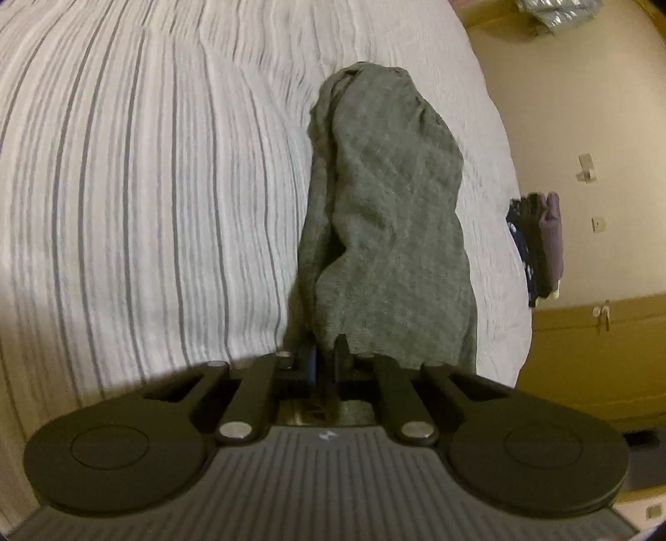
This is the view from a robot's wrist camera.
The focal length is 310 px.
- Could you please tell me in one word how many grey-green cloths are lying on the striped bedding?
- One
- What's the camera's distance to the spot at (274, 63)? In cm, please.
- 17.4 cm.
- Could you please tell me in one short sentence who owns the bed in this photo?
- I can't tell from the photo who owns the bed.
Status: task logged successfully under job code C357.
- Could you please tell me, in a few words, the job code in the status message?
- The code is C357.
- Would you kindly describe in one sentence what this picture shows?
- A dark gripper reaches towards a crumpled grey-green cloth on a bed with striped white bedding, with a pale wall and some hanging or stacked dark fabrics in the background.
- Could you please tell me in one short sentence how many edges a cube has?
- A cube has twelve edges.
